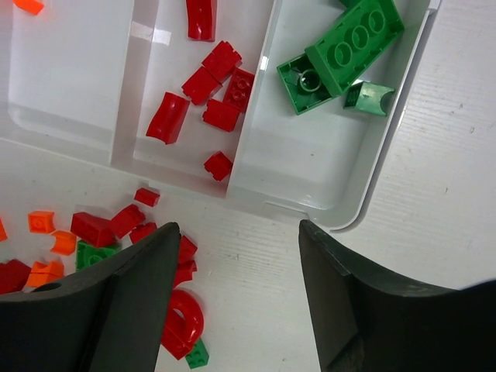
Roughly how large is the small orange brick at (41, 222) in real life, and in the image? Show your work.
Real span ≈ 1.8 cm
Edge pixels: (29, 222), (53, 222)
Apparent span = 53 - 29 = 24 px
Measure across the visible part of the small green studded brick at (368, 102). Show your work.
Real span ≈ 1.6 cm
Edge pixels: (366, 113), (372, 84)
Apparent span = sqrt((372 - 366)^2 + (113 - 84)^2) = 30 px
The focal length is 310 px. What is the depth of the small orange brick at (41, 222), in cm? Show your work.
Distance from the camera = focal length * real span / apparent span = 310 * 1.8 / 24 = 23.2 cm
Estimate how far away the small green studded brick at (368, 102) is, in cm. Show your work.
Distance from the camera = focal length * real span / apparent span = 310 * 1.6 / 30 = 16.5 cm
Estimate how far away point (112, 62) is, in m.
0.214
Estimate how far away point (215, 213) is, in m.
0.237
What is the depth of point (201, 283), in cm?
25.1
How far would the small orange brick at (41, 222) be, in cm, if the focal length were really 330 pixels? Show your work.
Distance from the camera = focal length * real span / apparent span = 330 * 1.8 / 24 = 24.8 cm
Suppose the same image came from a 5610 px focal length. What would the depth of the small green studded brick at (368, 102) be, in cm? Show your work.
Distance from the camera = focal length * real span / apparent span = 5610 * 1.6 / 30 = 299.2 cm
